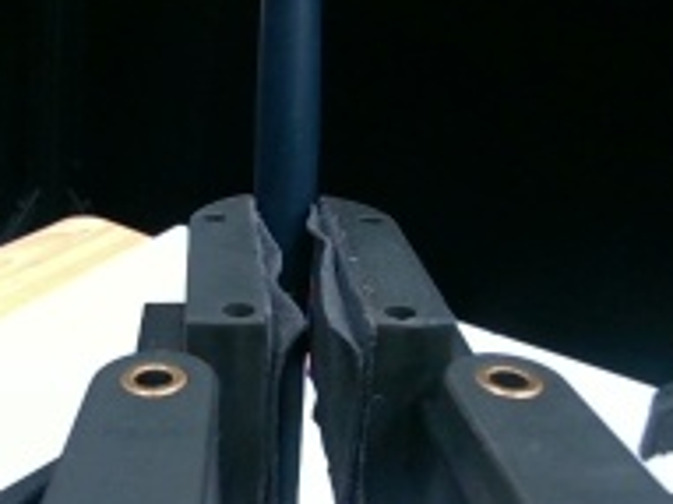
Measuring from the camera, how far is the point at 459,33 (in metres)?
0.814

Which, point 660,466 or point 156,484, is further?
point 660,466

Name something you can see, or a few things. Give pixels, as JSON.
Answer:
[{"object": "pen", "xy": [287, 86]}]

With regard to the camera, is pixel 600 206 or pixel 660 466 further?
pixel 600 206

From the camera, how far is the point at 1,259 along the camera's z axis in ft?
1.757

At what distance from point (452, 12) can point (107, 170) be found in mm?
644

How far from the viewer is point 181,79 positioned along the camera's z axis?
108.1 centimetres

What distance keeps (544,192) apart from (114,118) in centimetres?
69.2

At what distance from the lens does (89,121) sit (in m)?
1.224

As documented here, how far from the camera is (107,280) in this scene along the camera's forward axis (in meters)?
0.507

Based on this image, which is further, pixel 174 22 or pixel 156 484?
pixel 174 22

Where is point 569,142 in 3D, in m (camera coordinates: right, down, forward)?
(0.220, -0.104, 0.781)

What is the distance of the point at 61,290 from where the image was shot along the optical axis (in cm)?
48.3

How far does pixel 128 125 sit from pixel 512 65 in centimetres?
61.7

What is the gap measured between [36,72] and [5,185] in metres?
0.225

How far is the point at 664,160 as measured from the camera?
29.17 inches

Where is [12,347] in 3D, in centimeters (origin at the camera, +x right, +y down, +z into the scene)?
(-18.5, 5.4, 41.3)

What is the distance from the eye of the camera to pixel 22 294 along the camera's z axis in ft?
1.613
